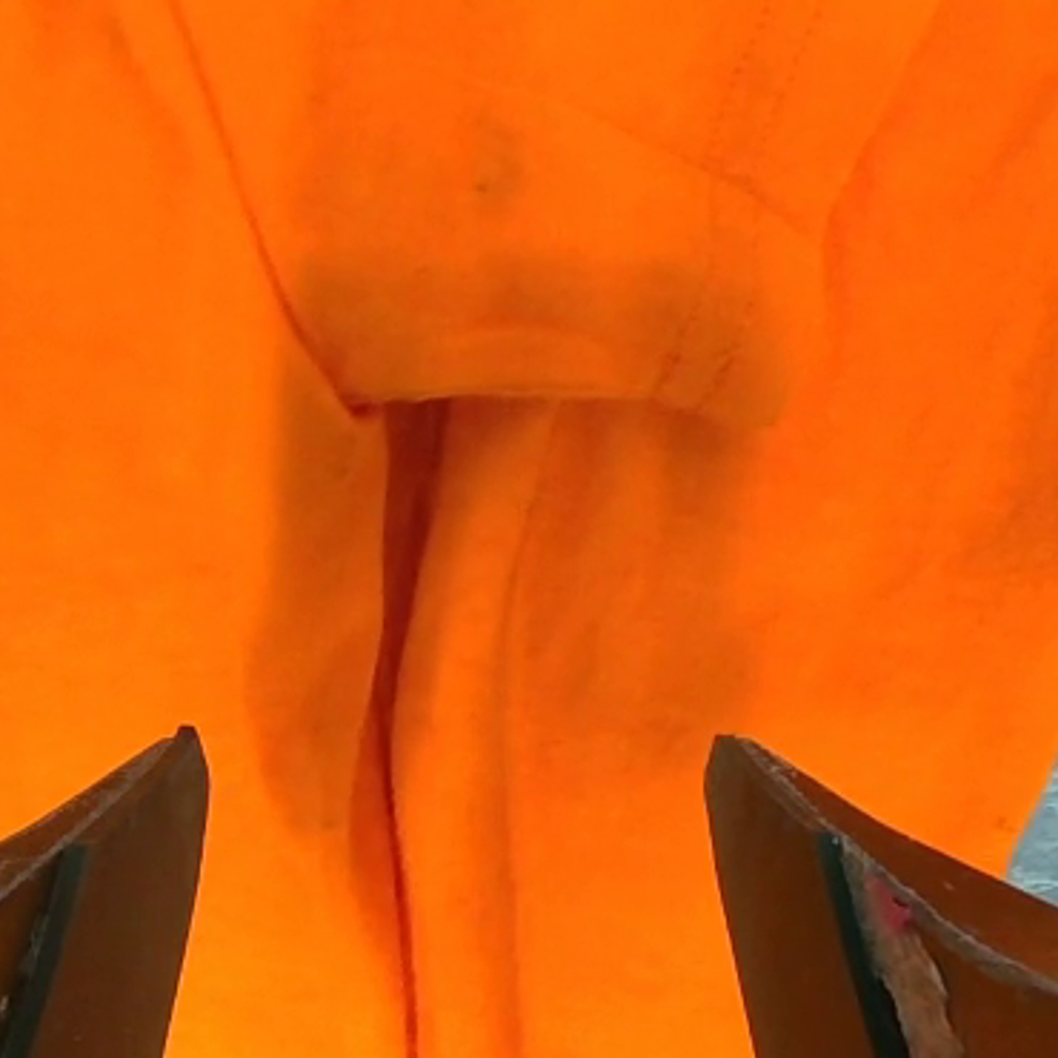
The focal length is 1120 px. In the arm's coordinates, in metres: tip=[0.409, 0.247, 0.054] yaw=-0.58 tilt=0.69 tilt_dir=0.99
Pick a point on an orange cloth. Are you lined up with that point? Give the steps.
Orange cloth: pixel (464, 364)
Going straight down, the gripper lands at: (456, 718)
Offset right in the image ≈ 0.002 m
Offset up in the image ≈ 0.052 m
Image right, in the arm's axes = (cos(yaw), sin(yaw)) = (cos(-0.58), sin(-0.58)) = (0.836, -0.548)
Image up, in the arm's axes = (-sin(yaw), cos(yaw)) = (0.548, 0.836)
Move = offset right × image right + offset up × image up = 0.002 × (0.836, -0.548) + 0.052 × (0.548, 0.836) = (0.030, 0.042) m
Goal = tip + move = (0.409, 0.247) + (0.030, 0.042) = (0.439, 0.289) m
Length of the move = √(0.030² + 0.042²) = 0.052 m
Lined up (within 0.02 m)? 0.052 ≥ 0.02, so no
